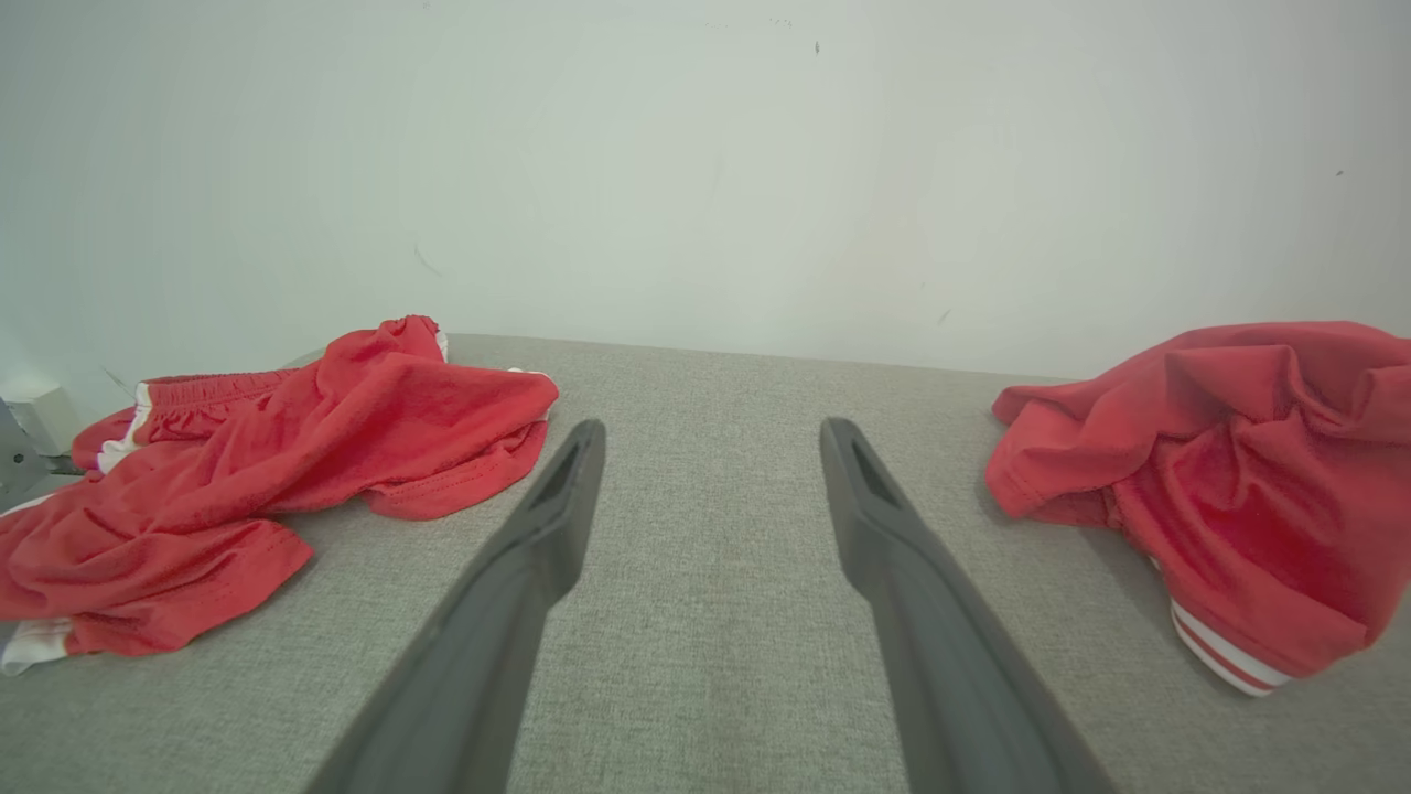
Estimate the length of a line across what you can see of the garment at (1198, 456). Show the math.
True size ≈ 14.5 cm
Edges: (1198, 331), (1198, 655)
Size in pixels = 655 − 331 = 324 px
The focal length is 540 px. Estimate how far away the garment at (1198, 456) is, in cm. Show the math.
Distance = focal length × true size / size in pixels = 540 × 14.5 / 324 = 24.2 cm
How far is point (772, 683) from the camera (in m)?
0.20
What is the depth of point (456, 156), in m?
0.54
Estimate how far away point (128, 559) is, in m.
0.19
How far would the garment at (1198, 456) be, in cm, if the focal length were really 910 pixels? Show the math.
Distance = focal length × true size / size in pixels = 910 × 14.5 / 324 = 40.7 cm
